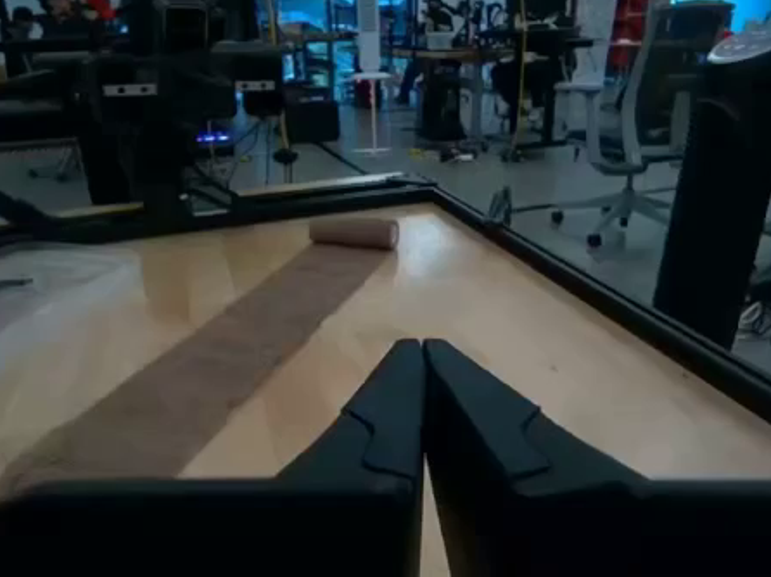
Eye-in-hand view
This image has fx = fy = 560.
Query: What's the spacing between the jaw tips and the bandage at (211, 361)?
(A) 0.357 m (B) 0.731 m (C) 0.175 m (D) 1.497 m
Result: (A)
